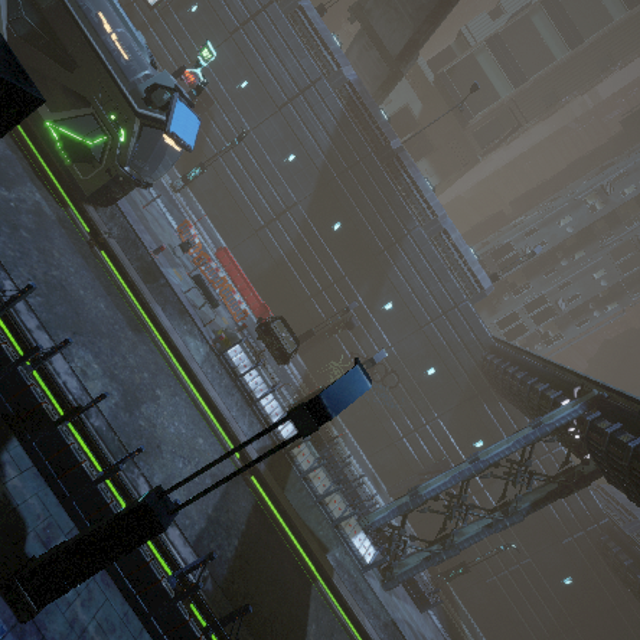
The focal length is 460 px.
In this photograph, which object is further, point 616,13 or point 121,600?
point 616,13

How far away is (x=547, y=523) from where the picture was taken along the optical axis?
110ft

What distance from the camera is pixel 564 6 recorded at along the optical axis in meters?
45.6

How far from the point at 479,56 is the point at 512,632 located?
1976 inches

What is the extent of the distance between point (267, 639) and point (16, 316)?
10651mm

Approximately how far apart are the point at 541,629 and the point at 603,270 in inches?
1222

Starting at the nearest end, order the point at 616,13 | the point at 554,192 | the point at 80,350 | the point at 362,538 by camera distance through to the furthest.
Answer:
the point at 80,350 < the point at 362,538 < the point at 616,13 < the point at 554,192

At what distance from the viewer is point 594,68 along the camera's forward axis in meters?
48.4

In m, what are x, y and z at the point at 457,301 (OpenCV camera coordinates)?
(9.31, -1.24, 32.15)

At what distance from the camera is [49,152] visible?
16.1 meters

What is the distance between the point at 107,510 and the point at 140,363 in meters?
7.82

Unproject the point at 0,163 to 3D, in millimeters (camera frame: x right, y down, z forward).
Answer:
(-10197, -4983, 14135)

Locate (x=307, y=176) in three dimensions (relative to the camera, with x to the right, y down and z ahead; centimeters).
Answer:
(-95, -998, 3206)

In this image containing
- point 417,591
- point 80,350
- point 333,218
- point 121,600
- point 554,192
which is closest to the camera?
point 121,600

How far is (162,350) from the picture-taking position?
16.5 meters

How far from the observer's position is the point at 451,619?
28.7 metres

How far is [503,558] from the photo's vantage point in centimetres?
3379

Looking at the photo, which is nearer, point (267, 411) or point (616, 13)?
point (267, 411)

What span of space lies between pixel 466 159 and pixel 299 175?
28227 mm

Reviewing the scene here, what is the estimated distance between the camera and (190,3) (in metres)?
31.3

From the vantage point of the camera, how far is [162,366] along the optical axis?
16099mm

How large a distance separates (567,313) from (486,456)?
32.9 m

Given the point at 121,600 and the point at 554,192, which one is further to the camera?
the point at 554,192
